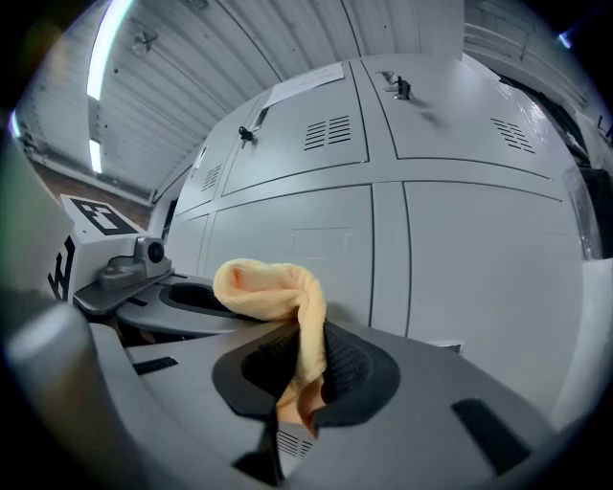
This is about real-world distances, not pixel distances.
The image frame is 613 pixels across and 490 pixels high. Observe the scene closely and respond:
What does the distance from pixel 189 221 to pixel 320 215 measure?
34.0cm

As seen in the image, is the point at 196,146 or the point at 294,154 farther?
the point at 196,146

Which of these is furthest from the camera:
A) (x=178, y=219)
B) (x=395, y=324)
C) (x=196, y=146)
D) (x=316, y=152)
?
(x=196, y=146)

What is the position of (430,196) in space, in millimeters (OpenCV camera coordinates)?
(112, -45, 105)

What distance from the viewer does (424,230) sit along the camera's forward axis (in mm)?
104

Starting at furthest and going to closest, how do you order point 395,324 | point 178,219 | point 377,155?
point 178,219
point 377,155
point 395,324

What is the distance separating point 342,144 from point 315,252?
0.14m

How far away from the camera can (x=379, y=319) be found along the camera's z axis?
10.5 cm

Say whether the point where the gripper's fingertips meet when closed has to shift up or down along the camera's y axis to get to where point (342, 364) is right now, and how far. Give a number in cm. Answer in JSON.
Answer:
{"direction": "down", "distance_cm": 1.8}

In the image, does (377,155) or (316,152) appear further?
(316,152)

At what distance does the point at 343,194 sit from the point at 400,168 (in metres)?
0.07

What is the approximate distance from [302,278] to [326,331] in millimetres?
42

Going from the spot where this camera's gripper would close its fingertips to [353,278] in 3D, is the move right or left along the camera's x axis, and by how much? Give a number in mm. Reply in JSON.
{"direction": "right", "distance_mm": 47}

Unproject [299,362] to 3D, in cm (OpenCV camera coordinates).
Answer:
(-0.6, 8.5, 8.8)

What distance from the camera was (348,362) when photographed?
2.59 inches

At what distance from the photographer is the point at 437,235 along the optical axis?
0.10m

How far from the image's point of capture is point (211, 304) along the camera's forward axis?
0.11 meters

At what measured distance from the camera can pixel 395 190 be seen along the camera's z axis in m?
0.12

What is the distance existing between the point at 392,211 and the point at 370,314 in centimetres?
9.3

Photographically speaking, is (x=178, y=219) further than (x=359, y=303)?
Yes

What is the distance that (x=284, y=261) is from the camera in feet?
0.51

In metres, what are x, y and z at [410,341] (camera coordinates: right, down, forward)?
(0.056, 0.053, 0.061)

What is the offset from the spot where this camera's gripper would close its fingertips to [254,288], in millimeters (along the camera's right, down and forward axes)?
(-34, -20, -1)

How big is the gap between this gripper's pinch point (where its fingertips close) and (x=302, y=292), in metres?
0.02

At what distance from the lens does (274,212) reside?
6.94 inches

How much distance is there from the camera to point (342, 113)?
172 mm
